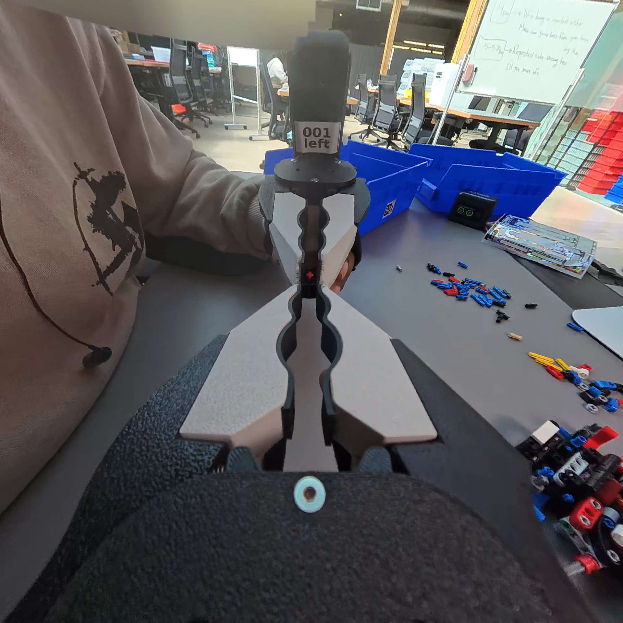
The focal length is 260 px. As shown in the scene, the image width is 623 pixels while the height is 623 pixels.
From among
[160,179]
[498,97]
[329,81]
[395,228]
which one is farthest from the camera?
[498,97]

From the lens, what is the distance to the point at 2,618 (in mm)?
127

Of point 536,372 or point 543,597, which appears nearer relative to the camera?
point 543,597

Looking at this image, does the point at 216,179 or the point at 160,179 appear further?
the point at 216,179

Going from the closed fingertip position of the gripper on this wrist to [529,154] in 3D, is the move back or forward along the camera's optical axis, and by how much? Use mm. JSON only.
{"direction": "forward", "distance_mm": 3117}

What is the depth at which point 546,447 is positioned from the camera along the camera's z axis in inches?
7.86

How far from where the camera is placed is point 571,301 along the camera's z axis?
381 mm

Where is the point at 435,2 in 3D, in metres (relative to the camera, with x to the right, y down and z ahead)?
(2.280, -5.683, 4.801)

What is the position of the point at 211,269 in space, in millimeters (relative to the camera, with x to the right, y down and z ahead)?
(-133, -56, 348)

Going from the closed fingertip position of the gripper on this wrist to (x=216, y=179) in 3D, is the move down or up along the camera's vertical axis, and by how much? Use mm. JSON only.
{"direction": "up", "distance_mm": 148}

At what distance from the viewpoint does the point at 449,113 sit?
8.945 feet

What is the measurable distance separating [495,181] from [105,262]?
2.322 feet

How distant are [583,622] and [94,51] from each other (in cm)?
41.0

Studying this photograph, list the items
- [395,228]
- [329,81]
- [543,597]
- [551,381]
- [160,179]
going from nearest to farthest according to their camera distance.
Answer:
[543,597] < [329,81] < [551,381] < [160,179] < [395,228]

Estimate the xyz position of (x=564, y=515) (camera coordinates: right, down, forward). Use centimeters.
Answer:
(16.9, 13.7, 17.5)

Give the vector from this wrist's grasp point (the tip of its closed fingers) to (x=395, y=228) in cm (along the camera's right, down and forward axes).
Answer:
(16.7, -15.0, 36.7)

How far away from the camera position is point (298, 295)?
0.123 metres

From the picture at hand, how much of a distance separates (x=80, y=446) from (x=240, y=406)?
0.645ft

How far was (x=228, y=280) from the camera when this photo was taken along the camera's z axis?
13.53 inches

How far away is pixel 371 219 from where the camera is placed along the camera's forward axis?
1.533 feet

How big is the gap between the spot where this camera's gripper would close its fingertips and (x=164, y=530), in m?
0.122

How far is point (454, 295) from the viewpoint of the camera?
0.365 metres

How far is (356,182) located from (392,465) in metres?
0.221

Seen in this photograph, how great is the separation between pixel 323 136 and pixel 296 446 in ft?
0.845

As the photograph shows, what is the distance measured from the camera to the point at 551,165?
4330 mm

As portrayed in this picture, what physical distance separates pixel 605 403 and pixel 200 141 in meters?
4.678

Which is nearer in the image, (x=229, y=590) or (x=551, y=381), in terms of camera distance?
(x=229, y=590)
